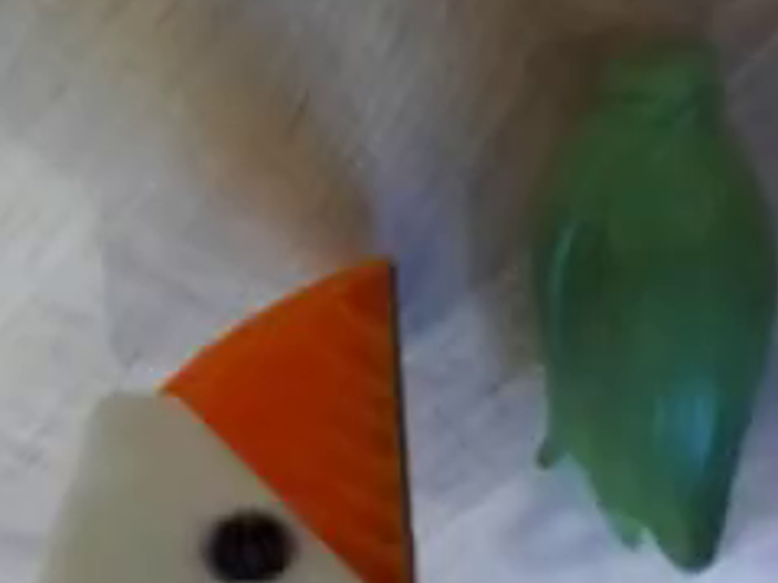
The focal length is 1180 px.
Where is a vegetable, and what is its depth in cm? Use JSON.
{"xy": [655, 304], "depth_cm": 18.0}
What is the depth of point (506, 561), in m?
0.236
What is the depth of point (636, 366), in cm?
18.8
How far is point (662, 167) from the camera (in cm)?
17.7
